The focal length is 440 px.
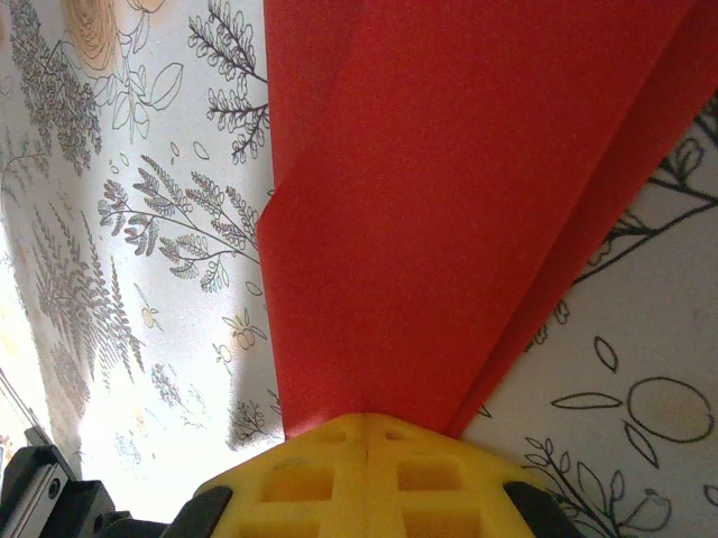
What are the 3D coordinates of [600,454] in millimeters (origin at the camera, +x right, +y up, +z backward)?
(34, -27, -62)

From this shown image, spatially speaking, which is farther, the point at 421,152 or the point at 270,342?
the point at 270,342

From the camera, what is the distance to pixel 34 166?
0.684ft

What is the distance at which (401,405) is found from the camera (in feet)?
0.28

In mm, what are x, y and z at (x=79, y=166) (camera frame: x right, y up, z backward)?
(-110, 40, -169)

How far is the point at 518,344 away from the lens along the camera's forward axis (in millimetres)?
66

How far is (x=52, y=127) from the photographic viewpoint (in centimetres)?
17.8

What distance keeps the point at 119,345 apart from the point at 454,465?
175 millimetres

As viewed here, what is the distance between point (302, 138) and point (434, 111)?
0.03 metres

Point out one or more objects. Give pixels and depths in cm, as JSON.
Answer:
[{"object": "paper", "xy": [449, 202], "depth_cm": 6.8}]

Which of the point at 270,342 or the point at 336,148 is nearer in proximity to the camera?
the point at 336,148

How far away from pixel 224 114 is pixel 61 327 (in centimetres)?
22.8

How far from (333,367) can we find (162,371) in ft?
0.34

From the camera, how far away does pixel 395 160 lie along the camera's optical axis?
7.3 cm

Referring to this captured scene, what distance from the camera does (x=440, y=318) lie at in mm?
75

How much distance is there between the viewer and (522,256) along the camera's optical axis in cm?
6.3

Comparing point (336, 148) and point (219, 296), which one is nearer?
point (336, 148)

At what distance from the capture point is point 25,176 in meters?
0.22
